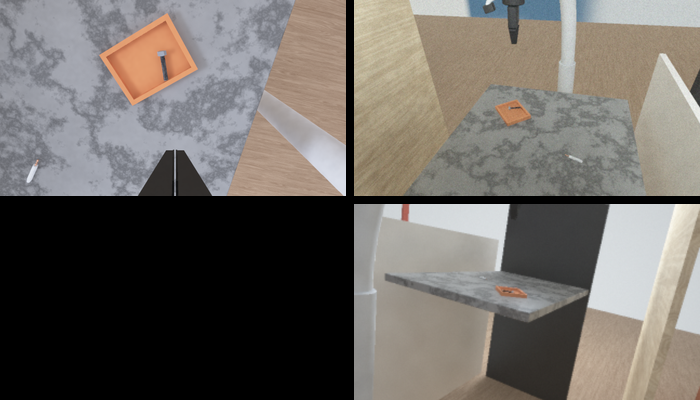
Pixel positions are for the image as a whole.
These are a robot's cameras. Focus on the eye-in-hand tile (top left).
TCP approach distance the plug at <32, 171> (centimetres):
25.2
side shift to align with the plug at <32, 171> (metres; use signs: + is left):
+0.267
